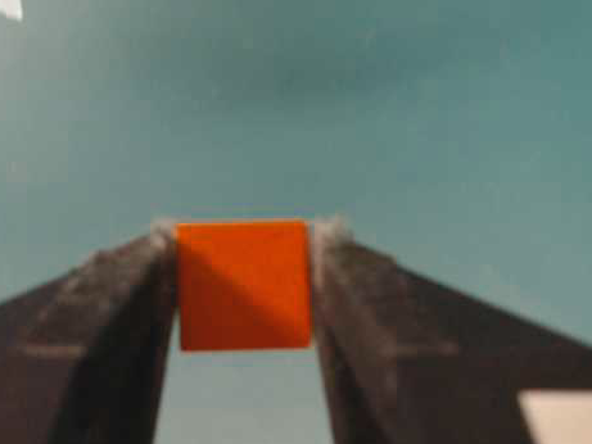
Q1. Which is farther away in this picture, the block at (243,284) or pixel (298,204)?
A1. pixel (298,204)

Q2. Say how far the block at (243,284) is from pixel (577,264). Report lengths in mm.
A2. around 199 mm

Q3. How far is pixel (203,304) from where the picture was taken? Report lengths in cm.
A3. around 15.3 cm

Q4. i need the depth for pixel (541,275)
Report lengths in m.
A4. around 0.316 m

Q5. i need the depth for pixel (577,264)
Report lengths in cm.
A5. around 31.7 cm

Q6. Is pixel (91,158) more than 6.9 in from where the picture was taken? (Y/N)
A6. Y

